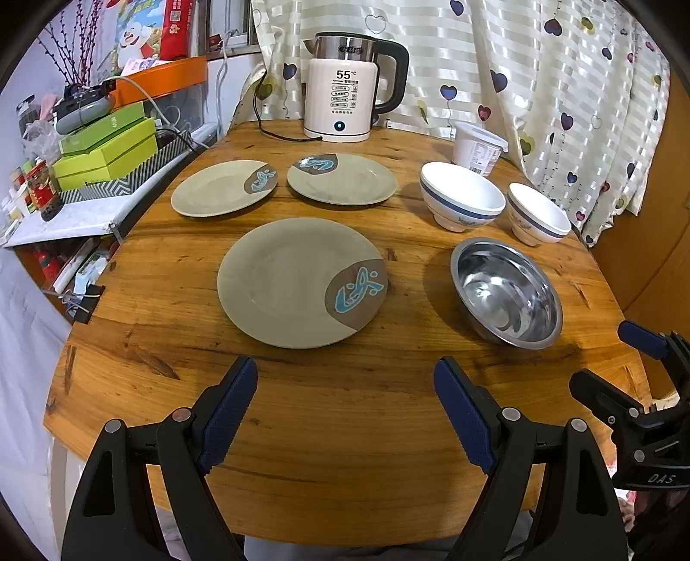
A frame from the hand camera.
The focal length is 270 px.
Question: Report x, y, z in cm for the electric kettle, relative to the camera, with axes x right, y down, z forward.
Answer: -0.4, -34.2, 42.9

